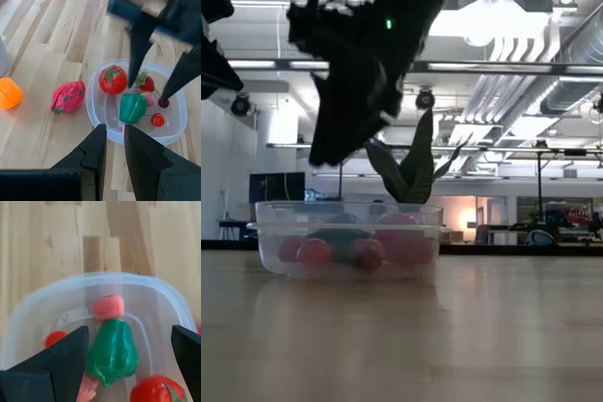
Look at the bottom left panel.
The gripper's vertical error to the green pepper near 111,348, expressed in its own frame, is 0.04 meters down.
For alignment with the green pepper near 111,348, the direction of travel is left.
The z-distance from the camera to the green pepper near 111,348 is 0.16 meters.
